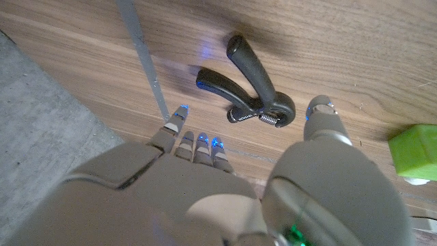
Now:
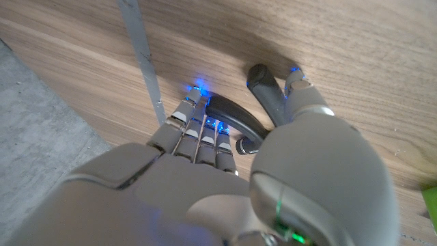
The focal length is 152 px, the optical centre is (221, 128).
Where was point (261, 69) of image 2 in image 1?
[238, 40]
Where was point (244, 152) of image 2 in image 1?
[234, 120]
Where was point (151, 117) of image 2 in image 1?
[149, 97]
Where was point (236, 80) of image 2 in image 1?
[219, 52]
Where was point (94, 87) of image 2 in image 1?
[95, 72]
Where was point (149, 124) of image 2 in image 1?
[149, 105]
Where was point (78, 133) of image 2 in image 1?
[83, 121]
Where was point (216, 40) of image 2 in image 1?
[198, 17]
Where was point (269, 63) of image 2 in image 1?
[244, 33]
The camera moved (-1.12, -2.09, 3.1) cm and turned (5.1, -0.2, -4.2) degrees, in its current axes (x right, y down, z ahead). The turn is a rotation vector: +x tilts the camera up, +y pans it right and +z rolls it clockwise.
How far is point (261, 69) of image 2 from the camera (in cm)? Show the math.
Same point in image 1: (238, 40)
Lens distortion: small, but non-square pixels can throw off triangulation
Estimated depth ≈ 12.5 cm
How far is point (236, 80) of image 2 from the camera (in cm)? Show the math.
Same point in image 1: (219, 52)
Lens distortion: small, but non-square pixels can throw off triangulation
Estimated depth ≈ 15.3 cm
